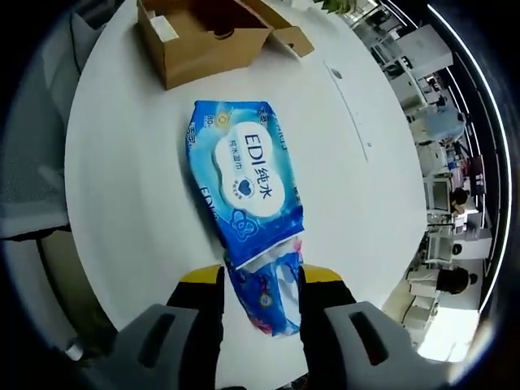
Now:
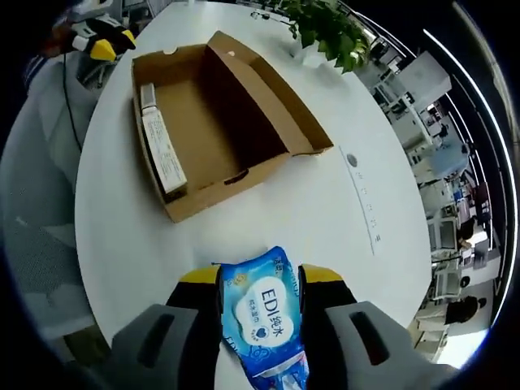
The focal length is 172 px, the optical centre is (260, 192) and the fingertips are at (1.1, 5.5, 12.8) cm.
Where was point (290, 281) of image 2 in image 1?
[275, 132]
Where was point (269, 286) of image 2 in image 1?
[253, 131]
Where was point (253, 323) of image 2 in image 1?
[235, 171]
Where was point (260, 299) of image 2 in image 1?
[243, 142]
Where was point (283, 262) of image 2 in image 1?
[268, 111]
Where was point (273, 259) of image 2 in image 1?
[257, 109]
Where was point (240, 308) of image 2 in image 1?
[220, 148]
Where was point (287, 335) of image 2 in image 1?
[276, 202]
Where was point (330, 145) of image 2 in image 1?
[311, 48]
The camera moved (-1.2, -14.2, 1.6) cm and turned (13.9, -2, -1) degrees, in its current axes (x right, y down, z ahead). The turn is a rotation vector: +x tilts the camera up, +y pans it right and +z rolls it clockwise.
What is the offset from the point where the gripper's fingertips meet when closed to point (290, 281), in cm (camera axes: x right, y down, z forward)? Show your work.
In image 1: (275, 132)
Lens distortion: too large to triangulate
Estimated depth ≈ 20.3 cm
Right of the camera ≈ 3.9 cm
Down from the camera ≈ 11.8 cm
Offset = (right, down, depth) - fingertips = (3.9, 11.8, 20.3) - (1.1, 5.5, 12.8) = (2.8, 6.3, 7.5) cm
Would the fingertips close on that exact spot? no
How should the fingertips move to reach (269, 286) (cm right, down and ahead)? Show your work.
In image 1: (253, 131)
Lens distortion: too large to triangulate
Estimated depth ≈ 19.2 cm
Right of the camera ≈ 1.1 cm
Down from the camera ≈ 11.8 cm
Offset = (right, down, depth) - fingertips = (1.1, 11.8, 19.2) - (1.1, 5.5, 12.8) = (0.0, 6.3, 6.4) cm
Would the fingertips close on that exact spot? no
